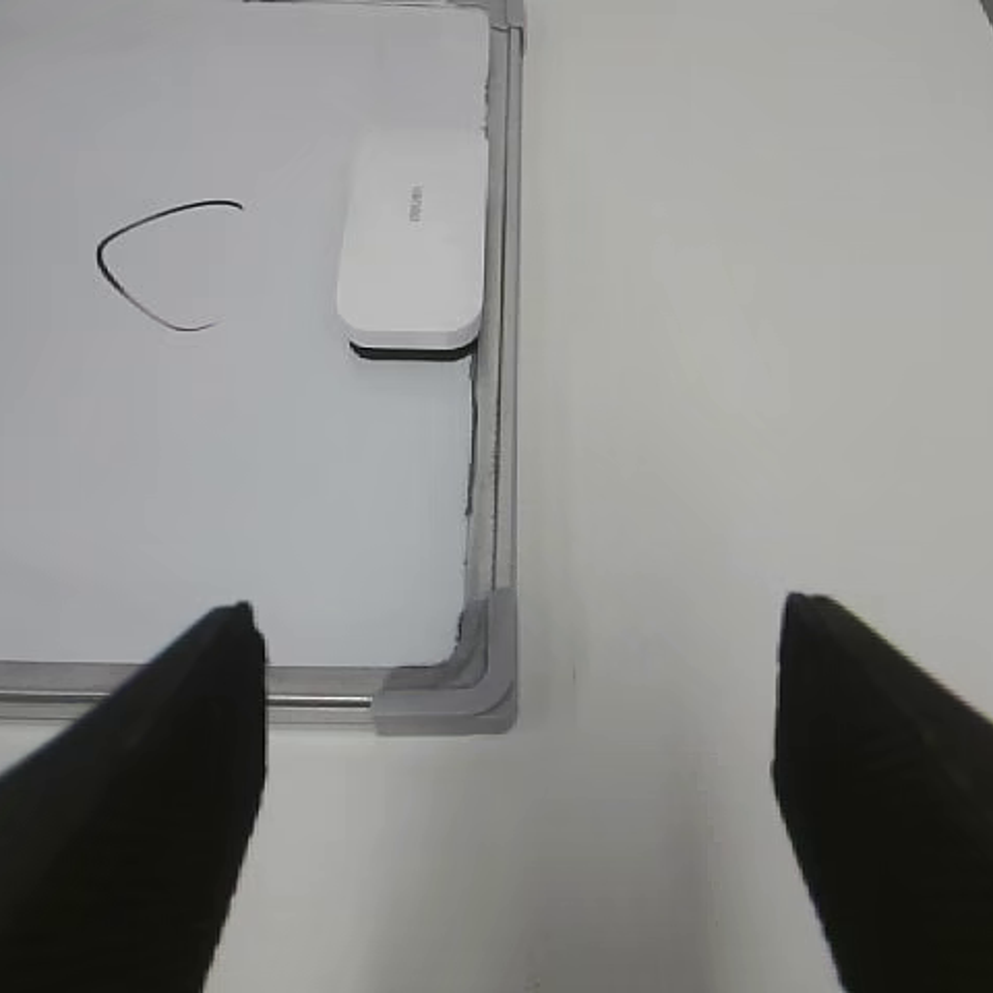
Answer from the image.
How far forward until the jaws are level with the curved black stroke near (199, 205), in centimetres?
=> 39.6 cm.
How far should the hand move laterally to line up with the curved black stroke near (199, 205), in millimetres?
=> 144 mm to the left.
